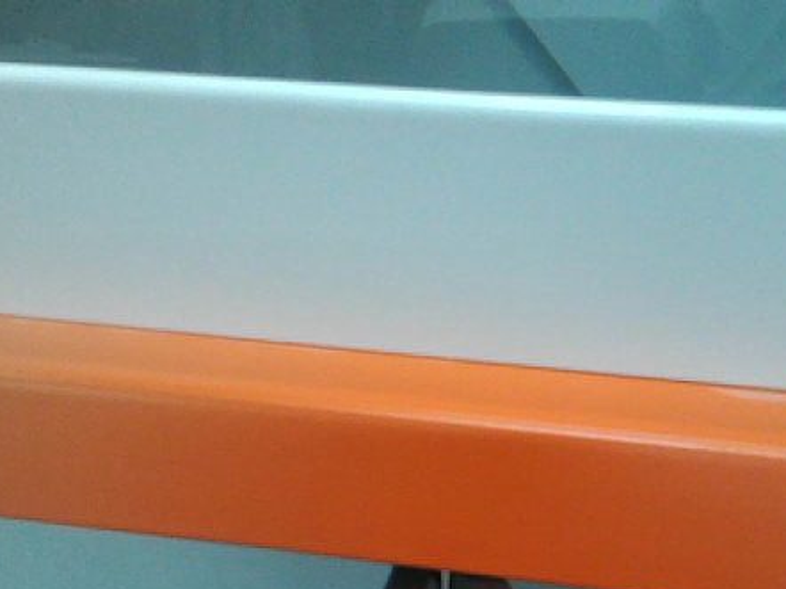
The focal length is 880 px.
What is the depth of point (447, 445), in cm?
10.6
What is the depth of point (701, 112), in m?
0.11
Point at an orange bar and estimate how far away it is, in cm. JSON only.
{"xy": [441, 483], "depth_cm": 10.6}
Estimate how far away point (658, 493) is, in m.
0.10
